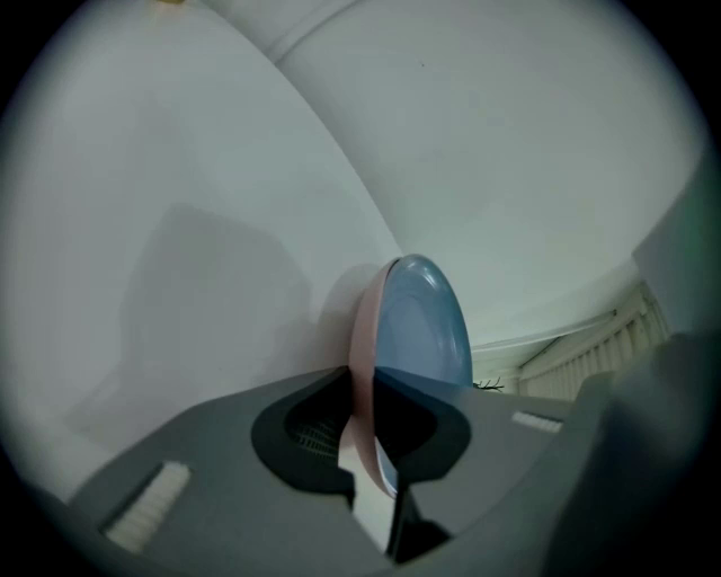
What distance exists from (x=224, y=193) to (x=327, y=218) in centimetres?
11.8

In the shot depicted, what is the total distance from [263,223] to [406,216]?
41.5 cm

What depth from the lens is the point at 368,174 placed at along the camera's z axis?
0.364 metres

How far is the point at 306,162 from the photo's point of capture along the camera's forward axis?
0.182 meters

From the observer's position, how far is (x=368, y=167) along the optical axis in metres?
0.351

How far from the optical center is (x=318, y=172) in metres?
0.198

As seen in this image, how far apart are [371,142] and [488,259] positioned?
541mm

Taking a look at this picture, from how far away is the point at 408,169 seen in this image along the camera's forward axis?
0.342m

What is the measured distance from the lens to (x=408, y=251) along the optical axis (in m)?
0.552

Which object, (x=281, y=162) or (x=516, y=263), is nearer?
(x=281, y=162)

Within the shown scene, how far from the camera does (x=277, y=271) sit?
130 millimetres

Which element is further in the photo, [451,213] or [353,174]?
[451,213]

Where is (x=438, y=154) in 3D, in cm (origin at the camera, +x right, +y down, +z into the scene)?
(17.8, -29.4, 30.0)

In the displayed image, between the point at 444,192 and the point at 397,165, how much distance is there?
5.44 inches

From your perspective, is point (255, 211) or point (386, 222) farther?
point (386, 222)

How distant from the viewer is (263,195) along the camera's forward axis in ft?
0.413

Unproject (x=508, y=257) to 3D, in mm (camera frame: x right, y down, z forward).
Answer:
(547, -108, 497)

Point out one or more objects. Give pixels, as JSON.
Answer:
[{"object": "blue plate", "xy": [421, 327]}]
